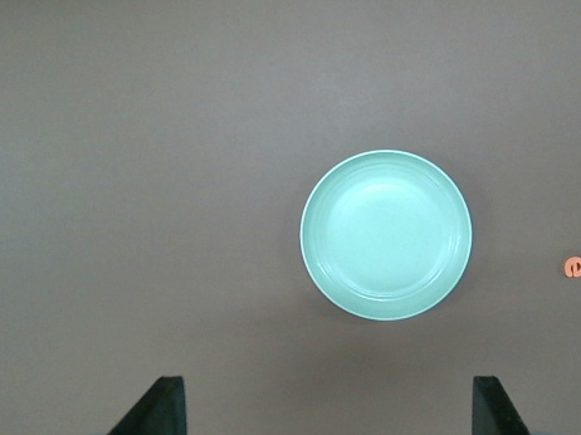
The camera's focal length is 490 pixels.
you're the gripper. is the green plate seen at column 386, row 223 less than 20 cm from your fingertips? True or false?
false

